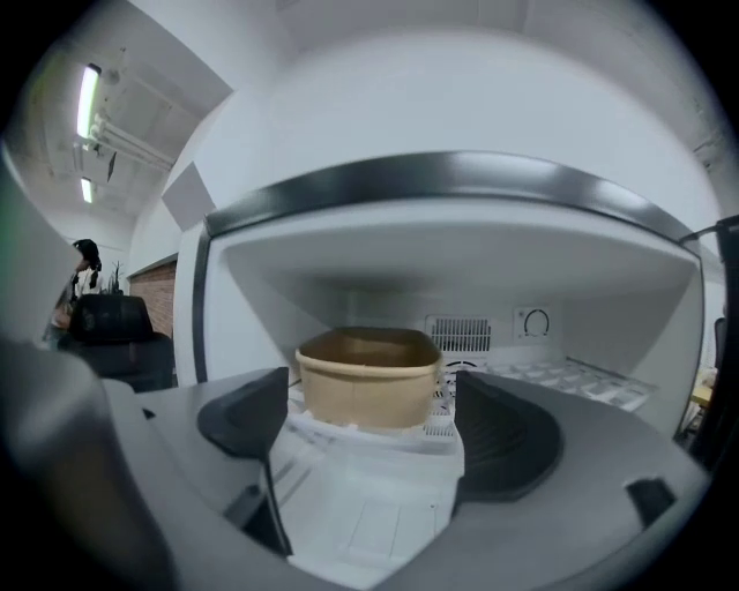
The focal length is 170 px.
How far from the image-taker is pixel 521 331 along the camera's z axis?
201 millimetres

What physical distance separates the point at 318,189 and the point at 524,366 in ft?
1.028

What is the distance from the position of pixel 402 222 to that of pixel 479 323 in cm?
22.9

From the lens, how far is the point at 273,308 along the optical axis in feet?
0.419

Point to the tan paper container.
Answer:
(370, 375)

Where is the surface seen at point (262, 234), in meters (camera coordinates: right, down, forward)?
(-0.052, -0.027, 0.074)

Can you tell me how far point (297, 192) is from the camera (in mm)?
68

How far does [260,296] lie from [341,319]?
129mm

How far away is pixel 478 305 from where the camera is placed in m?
0.223

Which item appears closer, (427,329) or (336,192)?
(336,192)

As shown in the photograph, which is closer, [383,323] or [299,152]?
[383,323]

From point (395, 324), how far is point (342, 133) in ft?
1.730

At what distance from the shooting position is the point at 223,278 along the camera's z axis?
0.294 feet

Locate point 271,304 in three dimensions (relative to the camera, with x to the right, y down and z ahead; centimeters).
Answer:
(-7.7, 1.0, 12.6)

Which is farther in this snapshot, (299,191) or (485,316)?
(485,316)

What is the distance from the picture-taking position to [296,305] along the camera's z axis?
15.2cm

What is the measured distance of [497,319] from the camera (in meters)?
0.214

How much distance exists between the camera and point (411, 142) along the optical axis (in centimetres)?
33.3
